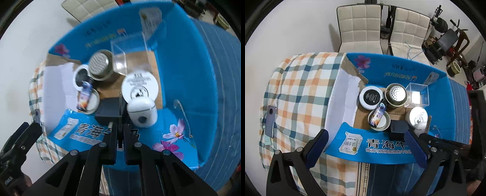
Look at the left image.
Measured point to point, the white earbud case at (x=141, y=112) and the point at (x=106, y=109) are 6.6 cm apart.
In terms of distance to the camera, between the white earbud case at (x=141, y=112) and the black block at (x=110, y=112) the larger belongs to the black block.
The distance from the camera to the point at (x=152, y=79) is 15.5 cm.
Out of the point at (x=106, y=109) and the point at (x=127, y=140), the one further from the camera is the point at (x=106, y=109).
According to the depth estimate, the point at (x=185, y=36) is 9.7 cm from the camera.
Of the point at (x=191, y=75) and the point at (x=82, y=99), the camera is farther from the point at (x=82, y=99).
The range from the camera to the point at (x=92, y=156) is 6.2 cm.
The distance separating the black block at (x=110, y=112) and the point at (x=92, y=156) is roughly 10.2 cm.
